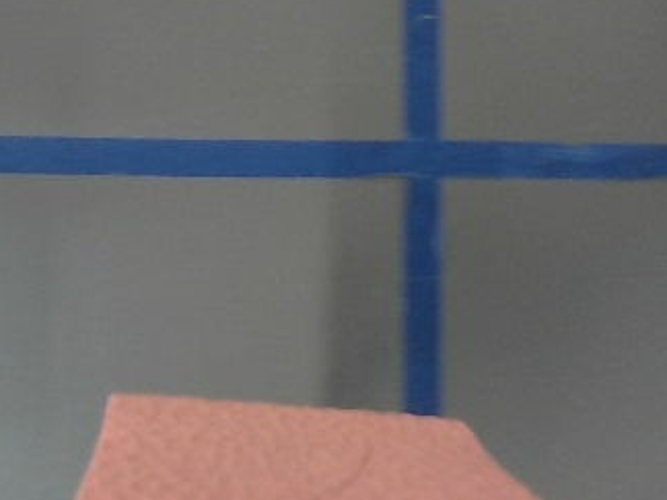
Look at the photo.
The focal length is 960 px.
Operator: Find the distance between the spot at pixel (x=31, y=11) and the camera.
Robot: 0.243 m from the camera.
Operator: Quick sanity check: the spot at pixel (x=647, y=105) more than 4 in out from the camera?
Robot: Yes
